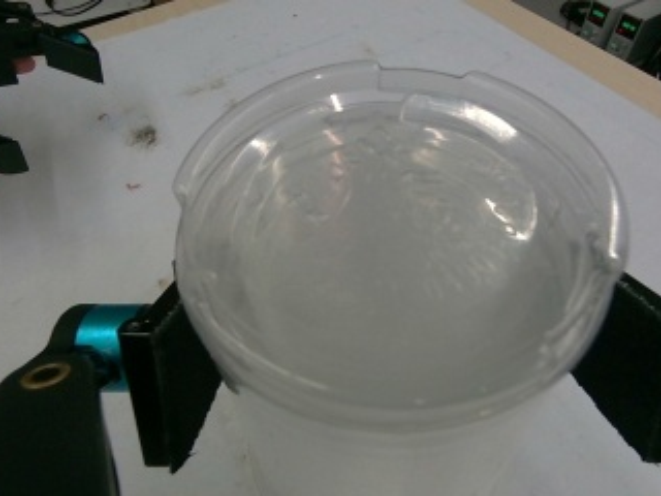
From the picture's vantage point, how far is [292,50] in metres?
0.41

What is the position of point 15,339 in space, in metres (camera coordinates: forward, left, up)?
(0.254, 0.176, -0.051)

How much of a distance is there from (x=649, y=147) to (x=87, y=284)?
1.249 ft

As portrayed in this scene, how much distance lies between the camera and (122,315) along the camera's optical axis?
80mm

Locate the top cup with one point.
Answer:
(401, 269)

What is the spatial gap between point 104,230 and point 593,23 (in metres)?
1.77

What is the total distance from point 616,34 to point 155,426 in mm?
1852

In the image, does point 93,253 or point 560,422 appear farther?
point 93,253

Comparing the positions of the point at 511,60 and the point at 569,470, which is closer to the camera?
the point at 569,470

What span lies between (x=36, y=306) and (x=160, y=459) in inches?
9.26

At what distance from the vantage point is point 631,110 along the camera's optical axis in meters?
0.33

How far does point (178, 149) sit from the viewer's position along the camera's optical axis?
1.124 feet

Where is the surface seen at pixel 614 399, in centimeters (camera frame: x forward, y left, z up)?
(8.5, -5.5, -2.9)

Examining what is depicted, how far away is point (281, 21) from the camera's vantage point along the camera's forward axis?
45.0 cm

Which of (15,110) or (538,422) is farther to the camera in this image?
(15,110)

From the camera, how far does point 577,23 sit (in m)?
1.60

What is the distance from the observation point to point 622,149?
0.30m

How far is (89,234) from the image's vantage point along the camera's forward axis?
0.977 feet
